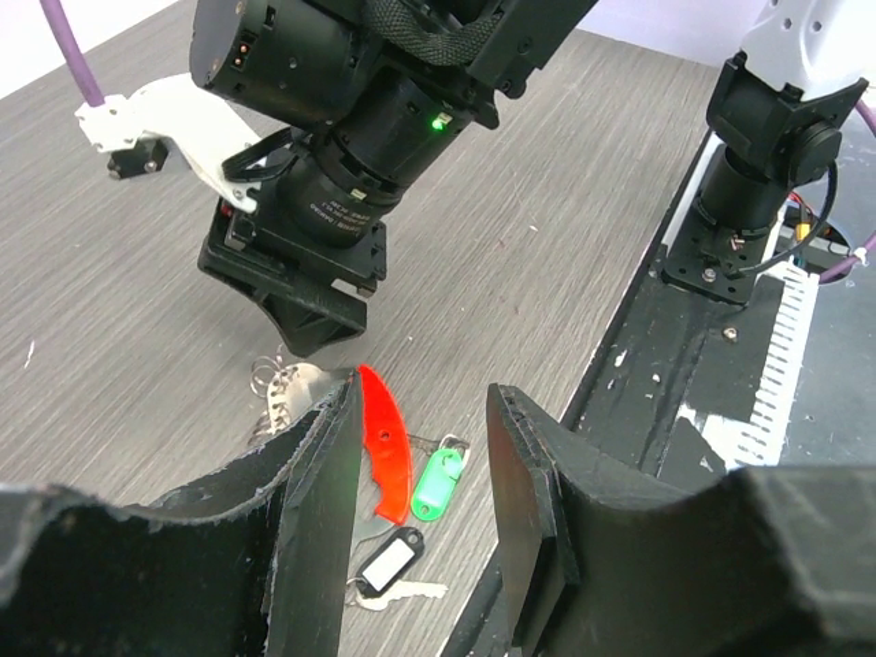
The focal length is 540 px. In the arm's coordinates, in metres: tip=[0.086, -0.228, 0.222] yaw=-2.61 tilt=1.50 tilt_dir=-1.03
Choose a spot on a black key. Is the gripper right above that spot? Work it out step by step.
Black key: at (386, 560)
Where the gripper would land: (434, 567)
Gap right in the image: about -0.028 m
Gap up in the image: about 0.004 m
Image right, in the arm's axes = (cos(yaw), sin(yaw)) = (cos(-2.61), sin(-2.61)) = (-0.862, -0.507)
Image up, in the arm's axes = (-sin(yaw), cos(yaw)) = (0.507, -0.862)
Move = gap right * image right + gap up * image up = -0.028 * (-0.862, -0.507) + 0.004 * (0.507, -0.862) = (0.026, 0.011) m
New position = tip + move = (0.086, -0.228) + (0.026, 0.011) = (0.112, -0.217) m
Distance to move = sqrt(0.026^2 + 0.011^2) = 0.028 m
Lined up (within 0.02 m)? 0.028 >= 0.02, so no
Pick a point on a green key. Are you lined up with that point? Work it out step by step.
Green key: at (438, 483)
Where the gripper would land: (434, 567)
Gap right in the image: about 0.003 m
Gap up in the image: about 0.049 m
Image right, in the arm's axes = (cos(yaw), sin(yaw)) = (cos(-2.61), sin(-2.61)) = (-0.862, -0.507)
Image up, in the arm's axes = (-sin(yaw), cos(yaw)) = (0.507, -0.862)
Move = gap right * image right + gap up * image up = 0.003 * (-0.862, -0.507) + 0.049 * (0.507, -0.862) = (0.022, -0.044) m
New position = tip + move = (0.086, -0.228) + (0.022, -0.044) = (0.108, -0.272) m
Distance to move = sqrt(0.022^2 + (-0.044)^2) = 0.049 m
Lined up (within 0.02 m)? 0.049 >= 0.02, so no
